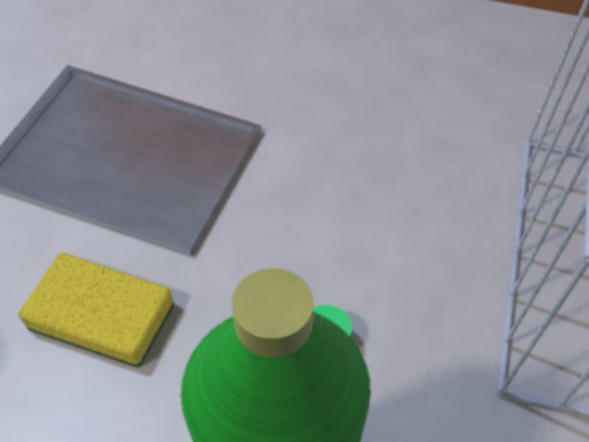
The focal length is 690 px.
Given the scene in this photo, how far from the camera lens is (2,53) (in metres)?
0.797

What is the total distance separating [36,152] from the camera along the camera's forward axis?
711 mm

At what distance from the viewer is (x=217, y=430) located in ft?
0.957

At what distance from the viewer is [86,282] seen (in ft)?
1.950

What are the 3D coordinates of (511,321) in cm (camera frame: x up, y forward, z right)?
(-8.9, 59.5, 19.2)

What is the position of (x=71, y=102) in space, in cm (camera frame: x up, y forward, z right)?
(11.7, 75.1, -22.5)

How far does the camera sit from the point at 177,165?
703 mm

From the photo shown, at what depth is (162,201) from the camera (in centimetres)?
67.6

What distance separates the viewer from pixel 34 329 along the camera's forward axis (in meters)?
0.588

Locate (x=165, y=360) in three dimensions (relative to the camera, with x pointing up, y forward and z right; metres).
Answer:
(-0.116, 0.580, -0.107)

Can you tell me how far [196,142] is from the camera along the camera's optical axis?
2.367 ft

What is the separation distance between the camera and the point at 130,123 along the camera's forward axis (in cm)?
73.6
